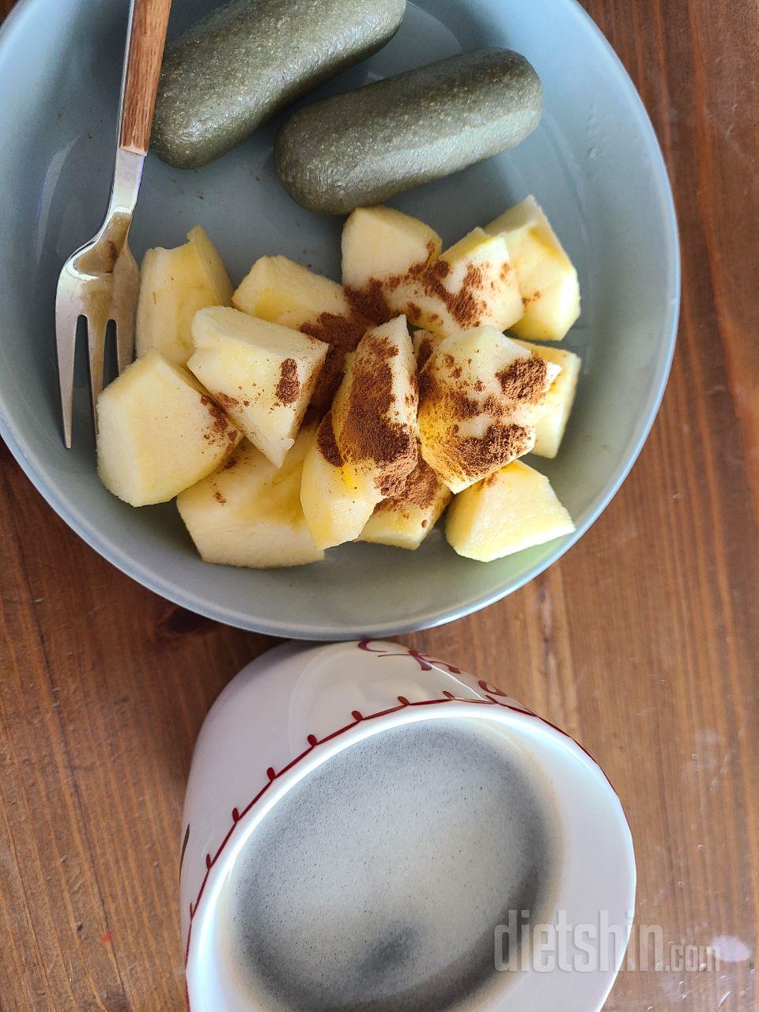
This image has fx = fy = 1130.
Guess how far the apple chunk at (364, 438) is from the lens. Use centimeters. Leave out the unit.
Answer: 29.0
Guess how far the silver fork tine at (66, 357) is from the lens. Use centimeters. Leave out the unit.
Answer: 29.8
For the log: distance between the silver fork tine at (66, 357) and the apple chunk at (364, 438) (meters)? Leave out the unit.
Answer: 0.082
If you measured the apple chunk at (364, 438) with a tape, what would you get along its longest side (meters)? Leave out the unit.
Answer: 0.064
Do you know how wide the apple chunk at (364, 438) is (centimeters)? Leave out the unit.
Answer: 2.6
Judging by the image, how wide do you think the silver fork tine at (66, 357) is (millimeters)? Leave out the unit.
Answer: 4
